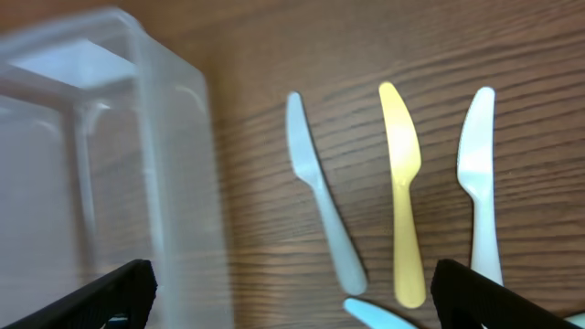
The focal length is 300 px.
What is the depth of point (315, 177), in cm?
25.0
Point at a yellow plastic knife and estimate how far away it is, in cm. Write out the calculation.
Position in the image: (409, 286)
Opposite edges: (397, 93), (414, 307)
Apparent size = sqrt((414 - 397)^2 + (307 - 93)^2) = 215 px
Real size ≈ 16.7 cm
Distance = focal length * real size / apparent size = 300 * 16.7 / 215 = 23.3 cm
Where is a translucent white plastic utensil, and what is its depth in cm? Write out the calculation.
Position in the image: (350, 272)
Opposite edges: (287, 106), (356, 295)
Apparent size = sqrt((356 - 287)^2 + (295 - 106)^2) = 201 px
Real size ≈ 16.8 cm
Distance = focal length * real size / apparent size = 300 * 16.8 / 201 = 25.1 cm
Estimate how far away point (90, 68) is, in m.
0.26
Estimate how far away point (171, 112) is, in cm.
29.1
